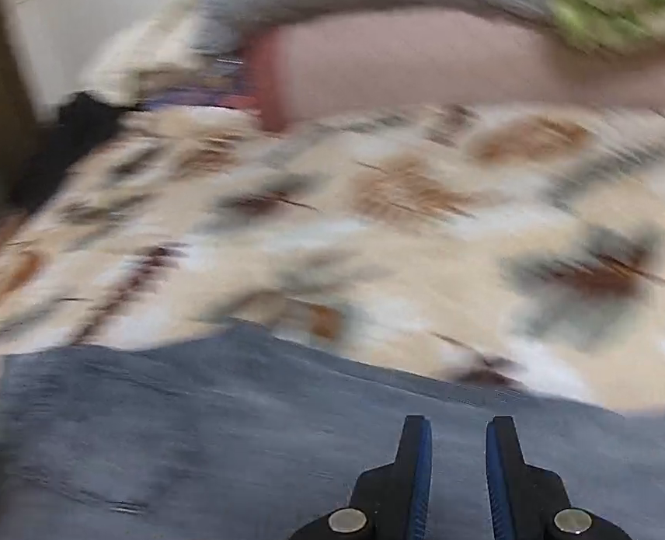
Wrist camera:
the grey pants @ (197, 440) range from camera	0.298 m
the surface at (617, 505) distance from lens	0.192 m
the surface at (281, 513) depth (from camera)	0.247 m
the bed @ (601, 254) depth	0.354 m
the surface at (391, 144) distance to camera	0.604 m
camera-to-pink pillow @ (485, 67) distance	0.618 m
